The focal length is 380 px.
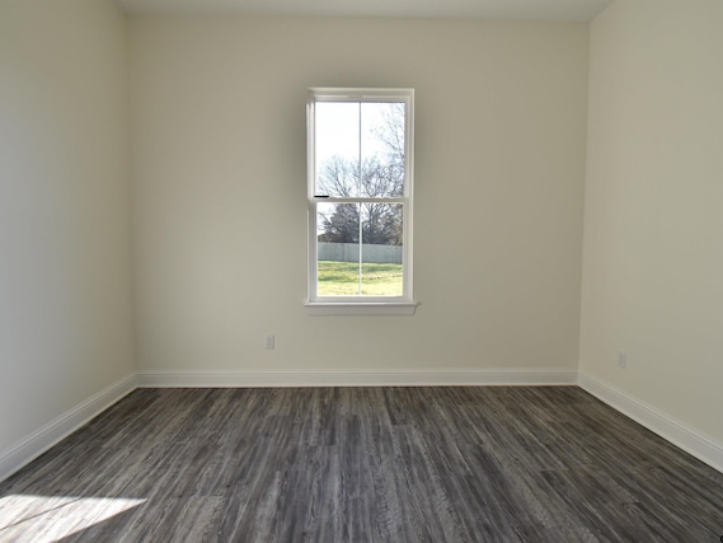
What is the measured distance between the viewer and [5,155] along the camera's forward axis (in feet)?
6.42

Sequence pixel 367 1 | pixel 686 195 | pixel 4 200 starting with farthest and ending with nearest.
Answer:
pixel 367 1, pixel 686 195, pixel 4 200

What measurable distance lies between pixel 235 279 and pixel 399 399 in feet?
5.34

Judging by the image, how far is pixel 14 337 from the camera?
2006 millimetres

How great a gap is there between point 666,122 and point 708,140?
0.34 metres

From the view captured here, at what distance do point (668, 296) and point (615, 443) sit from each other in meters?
0.97

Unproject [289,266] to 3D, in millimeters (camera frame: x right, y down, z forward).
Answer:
(-601, -41, 3167)

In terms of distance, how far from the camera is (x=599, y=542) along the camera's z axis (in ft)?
5.13

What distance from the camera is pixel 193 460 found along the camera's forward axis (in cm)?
210

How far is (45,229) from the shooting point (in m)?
2.21

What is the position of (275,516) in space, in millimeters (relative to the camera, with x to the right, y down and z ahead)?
(-380, 1074, 1678)

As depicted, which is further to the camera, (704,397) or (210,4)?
(210,4)

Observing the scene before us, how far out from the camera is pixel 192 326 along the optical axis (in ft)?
10.4

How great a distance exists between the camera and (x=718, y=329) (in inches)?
84.1

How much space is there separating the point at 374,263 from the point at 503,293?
43.9 inches

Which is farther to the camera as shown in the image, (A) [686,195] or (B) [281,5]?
(B) [281,5]

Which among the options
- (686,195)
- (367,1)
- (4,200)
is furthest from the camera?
(367,1)

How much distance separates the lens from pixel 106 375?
9.18ft

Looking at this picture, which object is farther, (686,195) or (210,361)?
(210,361)

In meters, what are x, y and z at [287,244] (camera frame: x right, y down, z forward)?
(-0.61, -0.22, 3.16)

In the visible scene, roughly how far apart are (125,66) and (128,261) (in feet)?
5.02

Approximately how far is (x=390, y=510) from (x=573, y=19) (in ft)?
12.1

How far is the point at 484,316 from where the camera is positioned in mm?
3257
